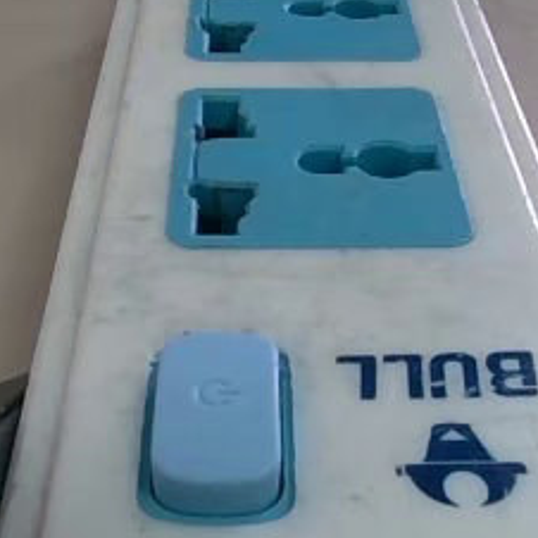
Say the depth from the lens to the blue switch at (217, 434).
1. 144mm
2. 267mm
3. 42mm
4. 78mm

4.

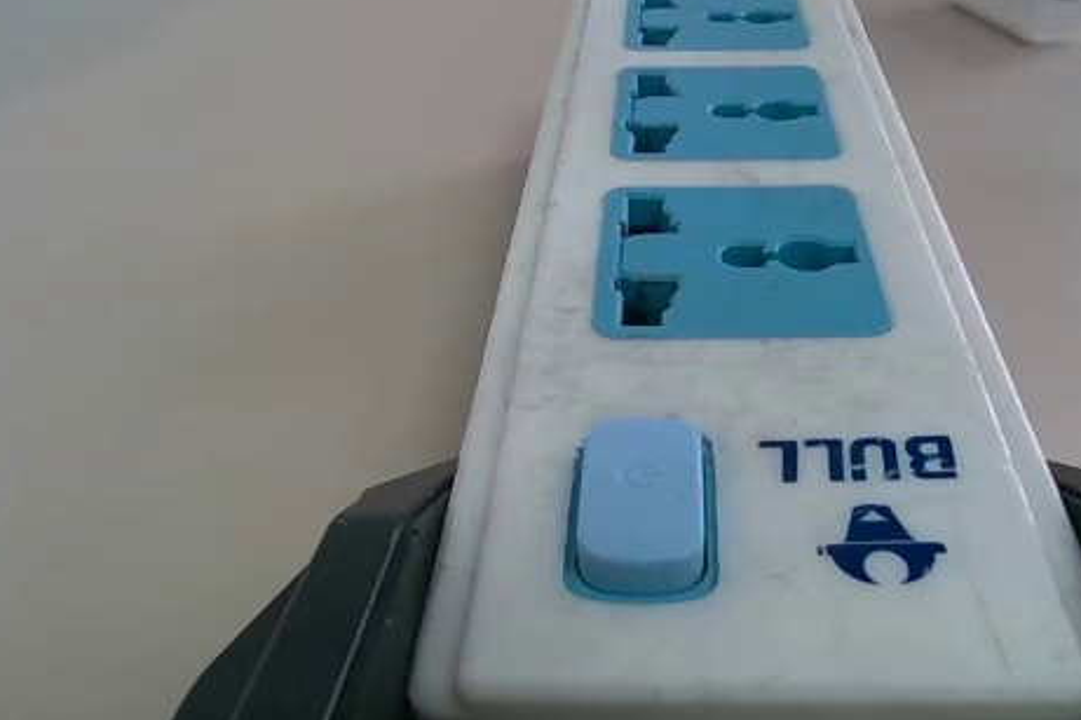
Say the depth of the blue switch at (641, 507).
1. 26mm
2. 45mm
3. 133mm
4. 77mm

4.

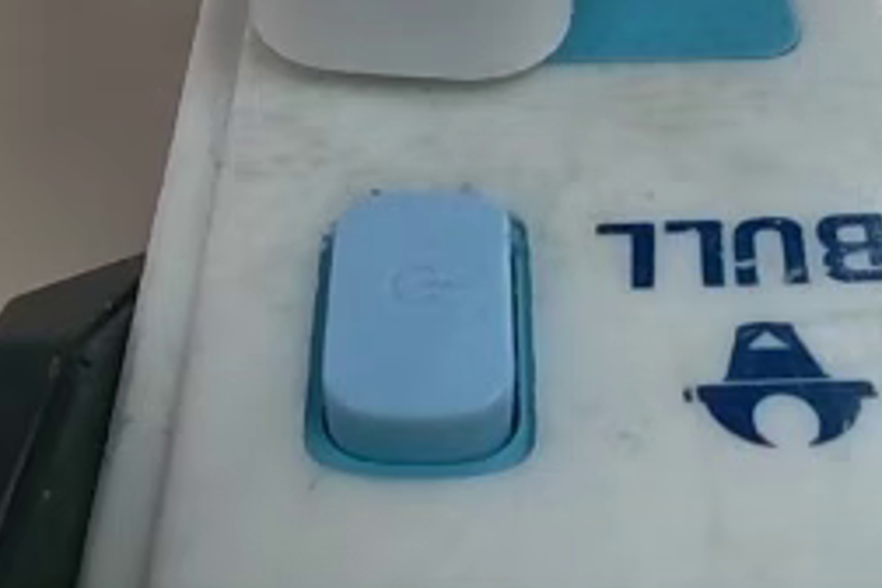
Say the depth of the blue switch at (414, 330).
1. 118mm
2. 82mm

2.

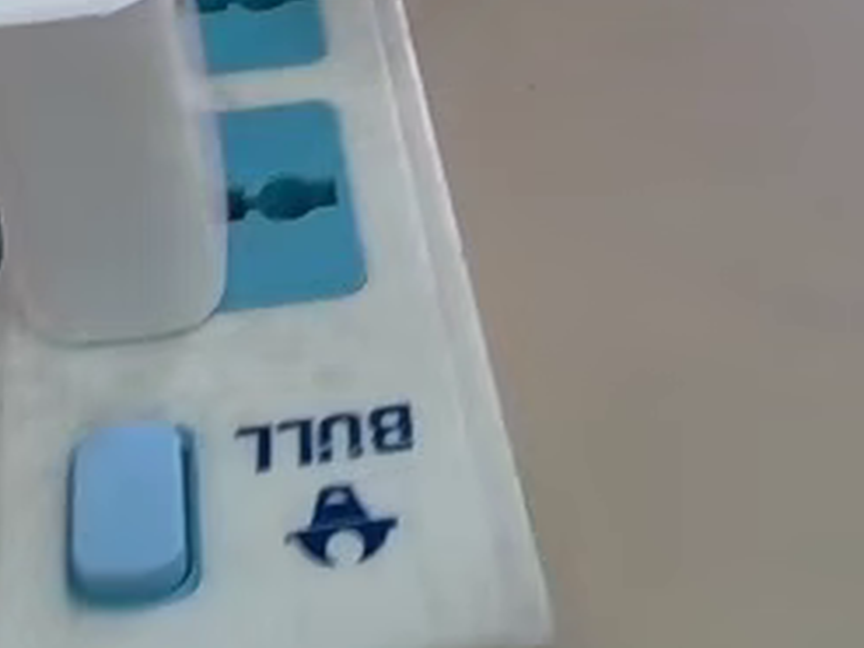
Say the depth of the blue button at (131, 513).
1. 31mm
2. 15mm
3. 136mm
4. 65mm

3.

